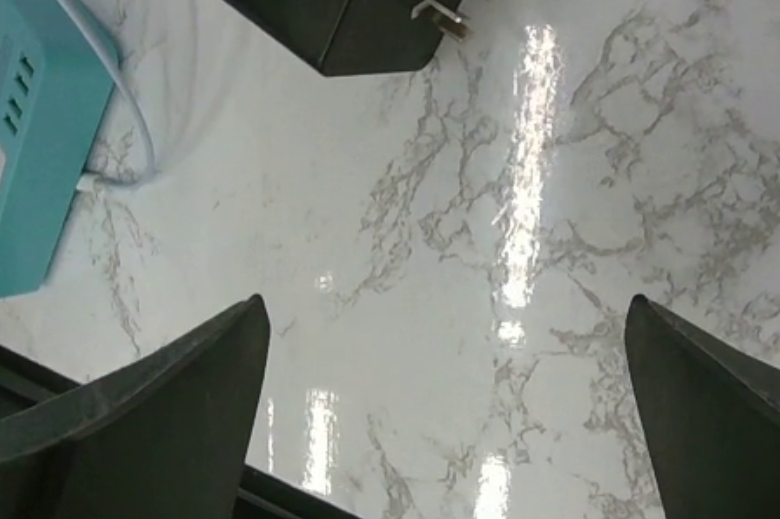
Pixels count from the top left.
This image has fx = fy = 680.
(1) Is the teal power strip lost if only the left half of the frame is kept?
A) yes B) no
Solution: B
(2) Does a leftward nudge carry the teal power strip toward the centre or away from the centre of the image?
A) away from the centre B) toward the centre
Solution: A
